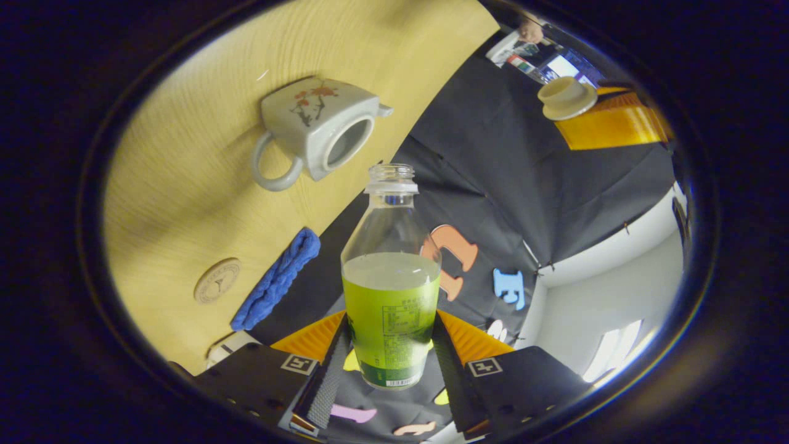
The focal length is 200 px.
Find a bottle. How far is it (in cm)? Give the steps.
Position in the image: (390, 258)
Edge pixels: (342, 276), (439, 276)
Size in pixels = 439 - 342 = 97 px
True size ≈ 5.4 cm
Depth = focal length × true size / size in pixels = 200 × 5.4 / 97 = 11.1 cm
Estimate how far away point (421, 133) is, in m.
0.878
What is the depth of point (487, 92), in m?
0.625
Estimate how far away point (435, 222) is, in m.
0.854
